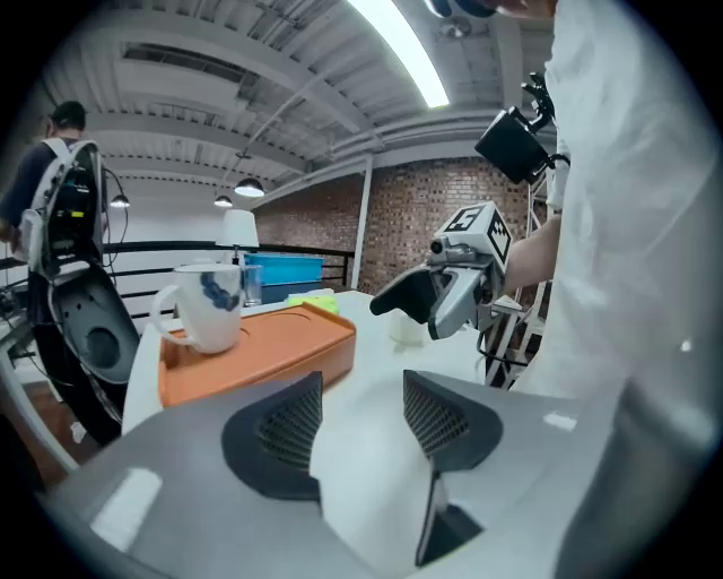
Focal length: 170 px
Now determine: pixel <217, 206> or pixel <435, 218>, which is farther from the camera?
Answer:
pixel <217, 206>
Find any tray and give the pixel.
Answer:
<261, 351>
